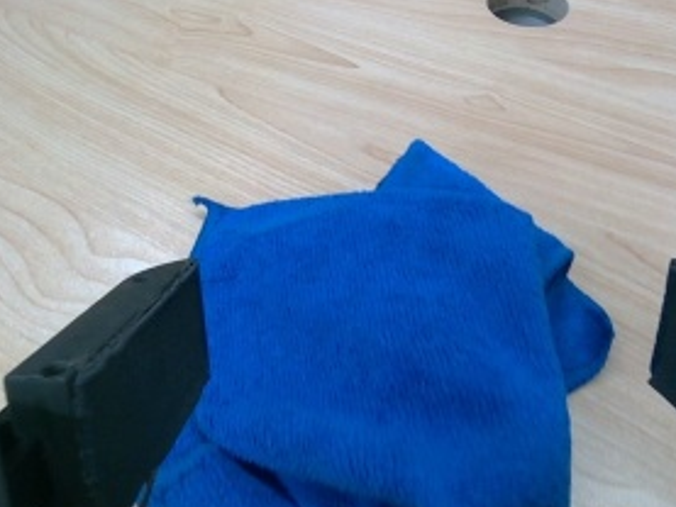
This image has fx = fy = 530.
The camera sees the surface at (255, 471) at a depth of 6.1 inches.
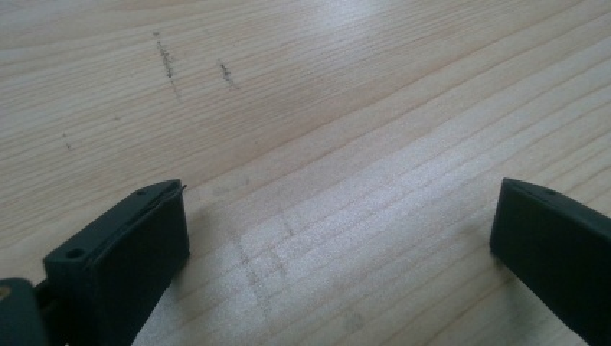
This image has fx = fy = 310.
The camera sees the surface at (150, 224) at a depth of 2.7 inches.
